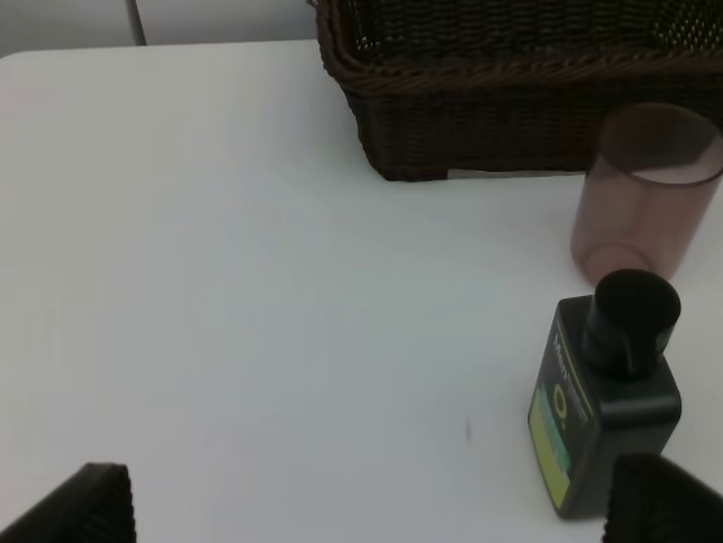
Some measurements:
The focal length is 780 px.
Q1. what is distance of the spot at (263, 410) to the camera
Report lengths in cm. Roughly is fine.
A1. About 43 cm

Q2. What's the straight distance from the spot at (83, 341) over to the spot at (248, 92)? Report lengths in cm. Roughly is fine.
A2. About 25 cm

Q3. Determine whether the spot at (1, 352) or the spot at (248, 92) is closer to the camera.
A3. The spot at (1, 352)

